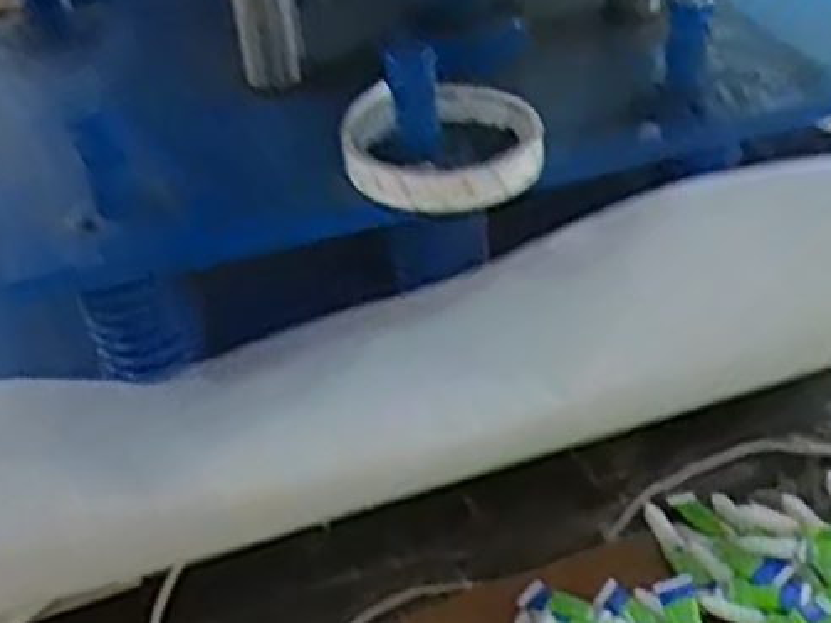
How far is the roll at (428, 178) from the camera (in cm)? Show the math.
Opposite edges: (341, 146), (545, 153)
Actual size: about 9.3 cm
Apparent size = sqrt((545 - 341)^2 + (153 - 146)^2) = 204 px
Focal length: about 1210 px
Depth = focal length * actual size / apparent size = 1210 * 9.3 / 204 = 55.2 cm
